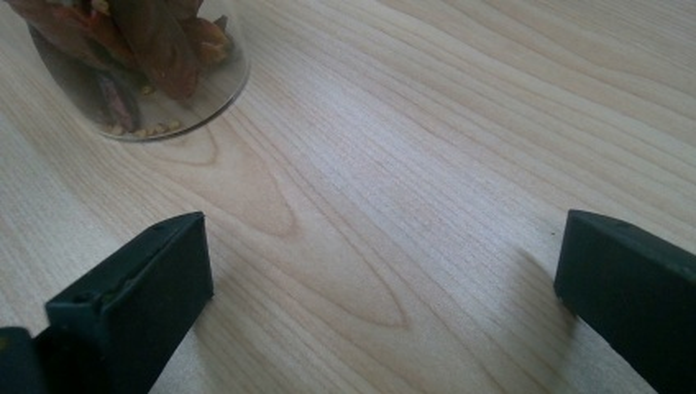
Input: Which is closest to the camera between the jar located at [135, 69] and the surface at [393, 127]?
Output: That's the jar located at [135, 69].
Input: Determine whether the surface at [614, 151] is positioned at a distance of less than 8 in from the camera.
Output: Yes.
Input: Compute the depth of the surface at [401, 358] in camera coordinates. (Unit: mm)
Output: Roughly 87 mm.
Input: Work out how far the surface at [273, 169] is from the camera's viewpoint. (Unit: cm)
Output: 11.2 cm from the camera.
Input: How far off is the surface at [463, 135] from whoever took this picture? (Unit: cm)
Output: 11.8 cm or so.
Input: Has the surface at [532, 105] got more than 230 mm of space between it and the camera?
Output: No.
